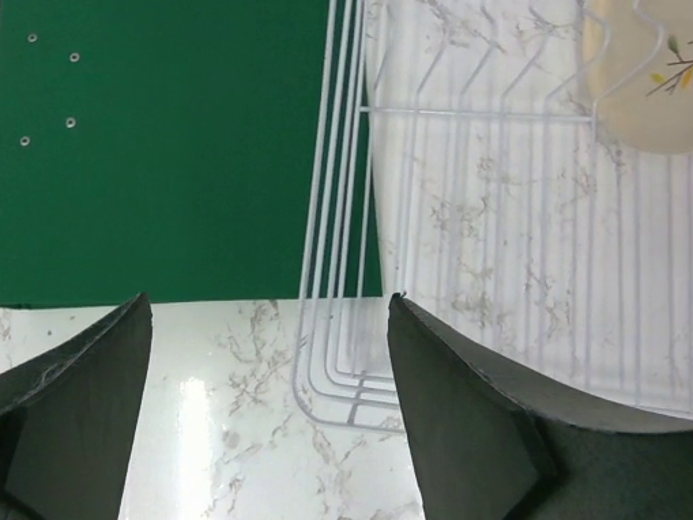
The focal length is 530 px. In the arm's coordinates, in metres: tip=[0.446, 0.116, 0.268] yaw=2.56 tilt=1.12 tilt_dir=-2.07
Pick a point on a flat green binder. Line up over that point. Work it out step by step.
Flat green binder: at (169, 115)
Going straight down, the gripper lands at: (334, 349)
Error right in the picture ≈ -0.113 m
Error up in the picture ≈ 0.171 m
Picture right, in the arm's axes = (cos(yaw), sin(yaw)) = (cos(2.56), sin(2.56)) = (-0.836, 0.549)
Picture up, in the arm's axes = (-sin(yaw), cos(yaw)) = (-0.549, -0.836)
Move = error right × picture right + error up × picture up = -0.113 × (-0.836, 0.549) + 0.171 × (-0.549, -0.836) = (0.001, -0.205) m
Goal = tip + move = (0.446, 0.116) + (0.001, -0.205) = (0.447, -0.089) m
Length of the move = √(0.001² + (-0.205)²) = 0.205 m
Lined up before moving (within 0.02 m)? 0.205 ≥ 0.02, so no
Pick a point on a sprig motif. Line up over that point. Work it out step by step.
Sprig motif: at (689, 64)
Going straight down, the gripper lands at: (334, 349)
Error right in the picture ≈ 0.215 m
Error up in the picture ≈ 0.151 m
Picture right, in the arm's axes = (cos(yaw), sin(yaw)) = (cos(2.56), sin(2.56)) = (-0.836, 0.549)
Picture up, in the arm's axes = (-sin(yaw), cos(yaw)) = (-0.549, -0.836)
Move = error right × picture right + error up × picture up = 0.215 × (-0.836, 0.549) + 0.151 × (-0.549, -0.836) = (-0.263, -0.008) m
Goal = tip + move = (0.446, 0.116) + (-0.263, -0.008) = (0.183, 0.108) m
Length of the move = √((-0.263)² + (-0.008)²) = 0.263 m
Lined up before moving (within 0.02 m)? 0.263 ≥ 0.02, so no
